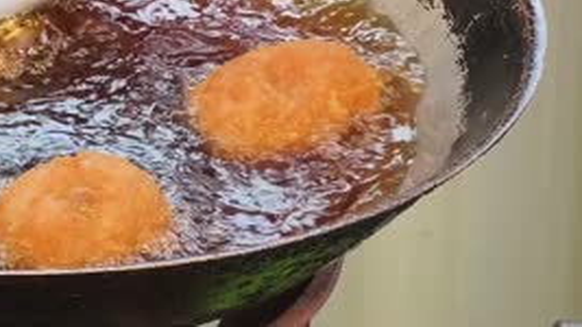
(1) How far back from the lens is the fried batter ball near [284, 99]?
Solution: 103.3 centimetres
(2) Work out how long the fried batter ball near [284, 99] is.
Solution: 7.8 centimetres
